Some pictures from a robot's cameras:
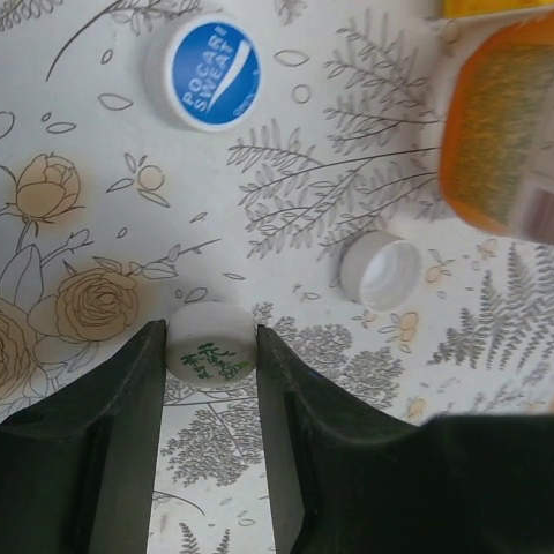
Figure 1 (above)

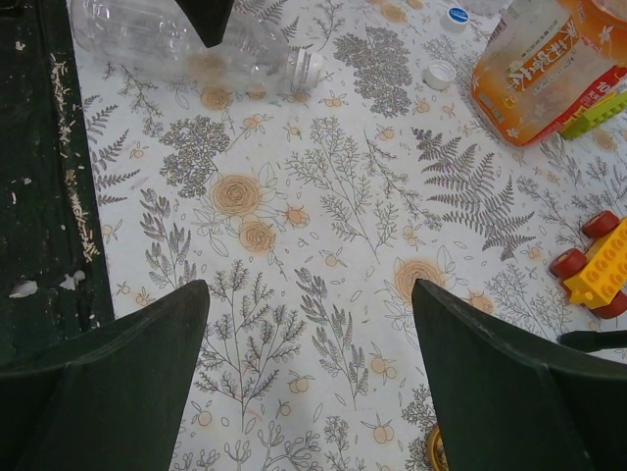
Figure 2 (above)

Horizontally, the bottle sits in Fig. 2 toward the left.
